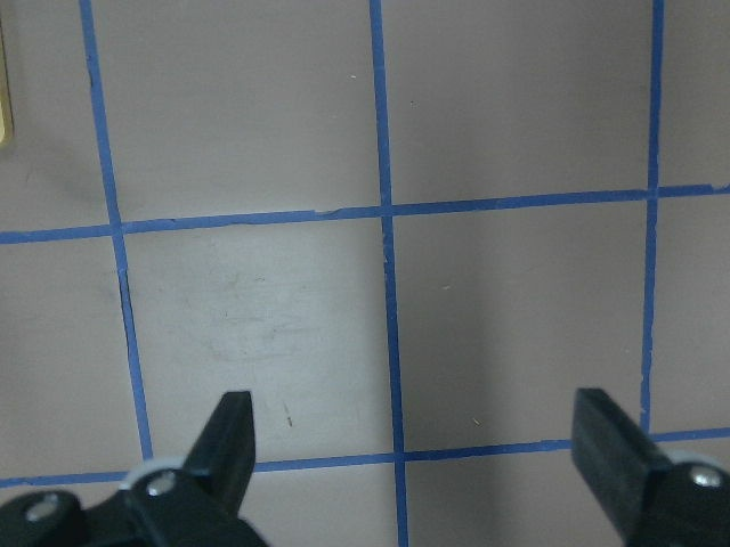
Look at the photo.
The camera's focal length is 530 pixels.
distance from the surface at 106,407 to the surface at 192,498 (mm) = 465
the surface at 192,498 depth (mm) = 96
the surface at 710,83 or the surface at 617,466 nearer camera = surface at 617,466
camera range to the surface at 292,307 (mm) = 486
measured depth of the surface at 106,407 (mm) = 498
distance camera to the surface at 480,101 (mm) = 460
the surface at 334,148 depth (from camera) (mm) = 463
